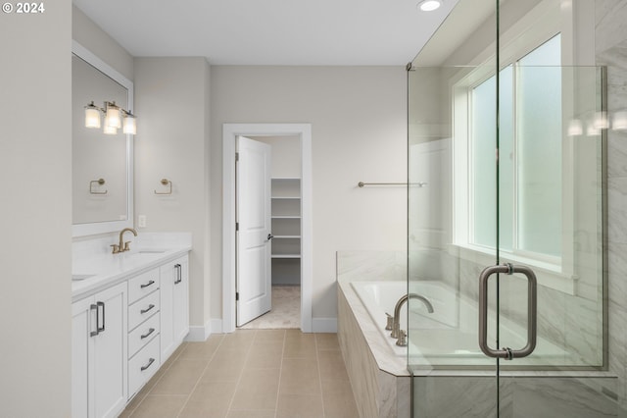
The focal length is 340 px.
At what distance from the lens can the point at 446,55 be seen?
1.28 meters

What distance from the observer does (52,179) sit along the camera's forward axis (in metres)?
1.05

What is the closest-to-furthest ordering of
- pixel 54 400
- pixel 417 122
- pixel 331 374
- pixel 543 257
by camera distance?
1. pixel 543 257
2. pixel 54 400
3. pixel 417 122
4. pixel 331 374

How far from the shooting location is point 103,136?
2.85 m

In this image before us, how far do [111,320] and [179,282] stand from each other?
114 centimetres

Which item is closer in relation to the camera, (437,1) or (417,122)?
(417,122)

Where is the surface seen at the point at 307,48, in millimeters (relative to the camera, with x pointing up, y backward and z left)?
(1470, -3166, 58)

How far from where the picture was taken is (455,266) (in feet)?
4.03

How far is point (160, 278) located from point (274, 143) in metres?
3.40

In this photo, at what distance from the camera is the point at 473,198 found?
1.10 meters

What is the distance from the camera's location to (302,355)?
2.97m

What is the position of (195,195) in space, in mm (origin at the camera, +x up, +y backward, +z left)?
(128, -3338, 1142)

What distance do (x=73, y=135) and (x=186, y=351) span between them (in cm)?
198

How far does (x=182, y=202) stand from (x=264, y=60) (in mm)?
1608

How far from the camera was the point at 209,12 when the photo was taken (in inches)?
101

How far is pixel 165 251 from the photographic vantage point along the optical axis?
3021mm

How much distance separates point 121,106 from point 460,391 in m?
3.37

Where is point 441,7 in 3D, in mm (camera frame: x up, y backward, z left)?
(1478, -2533, -939)

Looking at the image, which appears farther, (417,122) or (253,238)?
(253,238)

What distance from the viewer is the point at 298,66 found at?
3547 millimetres

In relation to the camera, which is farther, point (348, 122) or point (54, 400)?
point (348, 122)

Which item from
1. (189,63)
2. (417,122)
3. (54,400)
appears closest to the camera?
(54,400)

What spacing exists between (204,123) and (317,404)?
260cm
